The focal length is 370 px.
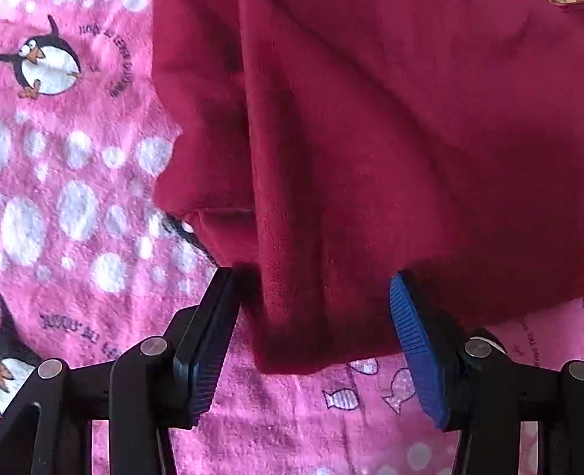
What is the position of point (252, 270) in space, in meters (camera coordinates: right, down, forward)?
(-0.014, 0.012, 0.126)

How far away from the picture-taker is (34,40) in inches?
4.95

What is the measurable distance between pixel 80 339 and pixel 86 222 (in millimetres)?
42

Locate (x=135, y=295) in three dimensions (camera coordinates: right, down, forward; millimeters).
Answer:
(-55, 21, 120)

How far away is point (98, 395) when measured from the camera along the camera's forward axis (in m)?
0.07

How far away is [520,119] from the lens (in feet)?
0.51

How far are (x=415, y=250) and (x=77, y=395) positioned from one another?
0.12 metres

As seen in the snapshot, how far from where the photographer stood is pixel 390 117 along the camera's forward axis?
0.14m

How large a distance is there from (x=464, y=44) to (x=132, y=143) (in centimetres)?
17.0

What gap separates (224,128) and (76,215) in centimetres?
6.5

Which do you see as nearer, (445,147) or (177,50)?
(177,50)

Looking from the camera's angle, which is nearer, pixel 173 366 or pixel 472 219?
pixel 173 366

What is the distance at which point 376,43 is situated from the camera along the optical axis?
14.9 cm

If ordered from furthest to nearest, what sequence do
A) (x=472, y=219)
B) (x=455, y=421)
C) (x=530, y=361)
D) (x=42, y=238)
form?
(x=530, y=361) > (x=472, y=219) > (x=42, y=238) > (x=455, y=421)

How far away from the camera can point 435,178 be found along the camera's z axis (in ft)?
0.45

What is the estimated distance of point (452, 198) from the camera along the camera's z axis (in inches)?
5.44

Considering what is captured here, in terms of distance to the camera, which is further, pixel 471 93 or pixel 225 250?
pixel 471 93

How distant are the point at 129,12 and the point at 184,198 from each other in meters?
0.12

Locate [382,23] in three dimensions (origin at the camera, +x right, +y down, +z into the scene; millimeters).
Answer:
(43, -103, 151)

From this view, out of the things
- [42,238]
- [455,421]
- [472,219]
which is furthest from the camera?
[472,219]

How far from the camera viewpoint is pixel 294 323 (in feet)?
0.39

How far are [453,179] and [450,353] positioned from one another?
0.294 feet

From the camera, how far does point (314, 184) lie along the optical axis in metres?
0.12
